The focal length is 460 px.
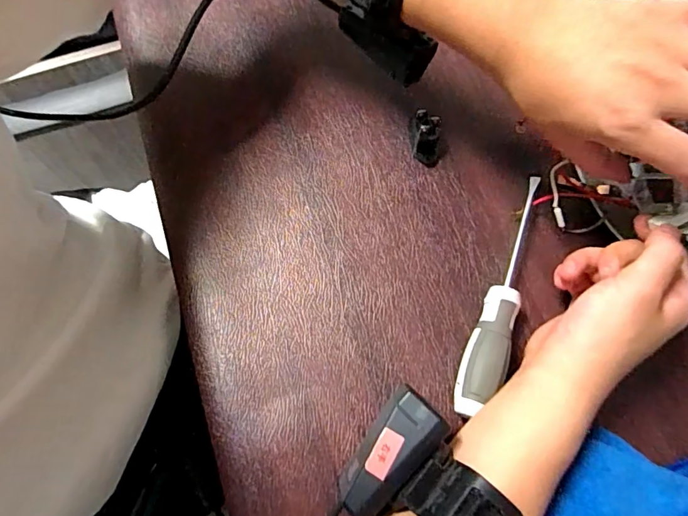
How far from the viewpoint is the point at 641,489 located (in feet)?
0.825

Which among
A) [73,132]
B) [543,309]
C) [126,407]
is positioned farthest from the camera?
[73,132]

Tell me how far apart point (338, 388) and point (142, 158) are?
0.633 metres

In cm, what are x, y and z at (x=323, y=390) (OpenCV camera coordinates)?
(-1.3, 8.6, 30.4)

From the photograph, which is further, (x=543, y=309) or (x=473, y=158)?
(x=473, y=158)

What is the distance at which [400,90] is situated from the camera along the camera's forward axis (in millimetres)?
398

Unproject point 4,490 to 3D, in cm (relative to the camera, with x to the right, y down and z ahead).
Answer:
(-14.4, 9.9, 19.7)

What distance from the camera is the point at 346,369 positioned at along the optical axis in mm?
310

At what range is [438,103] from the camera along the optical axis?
386 millimetres

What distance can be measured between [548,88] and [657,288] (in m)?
0.122

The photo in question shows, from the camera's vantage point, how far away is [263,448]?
28.9 cm

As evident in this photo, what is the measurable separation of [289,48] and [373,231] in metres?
0.190

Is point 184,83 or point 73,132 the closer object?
point 184,83

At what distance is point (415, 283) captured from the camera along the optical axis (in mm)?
333

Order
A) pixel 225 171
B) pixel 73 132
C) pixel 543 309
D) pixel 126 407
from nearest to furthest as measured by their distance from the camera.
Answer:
pixel 126 407 < pixel 543 309 < pixel 225 171 < pixel 73 132

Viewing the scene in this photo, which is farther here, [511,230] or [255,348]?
[511,230]

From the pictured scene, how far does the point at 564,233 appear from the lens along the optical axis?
0.350 metres

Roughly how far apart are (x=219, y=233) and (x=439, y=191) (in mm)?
171

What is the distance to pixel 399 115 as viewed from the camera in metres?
0.385

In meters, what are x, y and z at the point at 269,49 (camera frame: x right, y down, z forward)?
(-0.065, -0.184, 0.409)

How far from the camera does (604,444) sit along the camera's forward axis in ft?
0.877

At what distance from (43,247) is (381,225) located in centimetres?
22.1

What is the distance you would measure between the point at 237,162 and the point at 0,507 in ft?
0.840
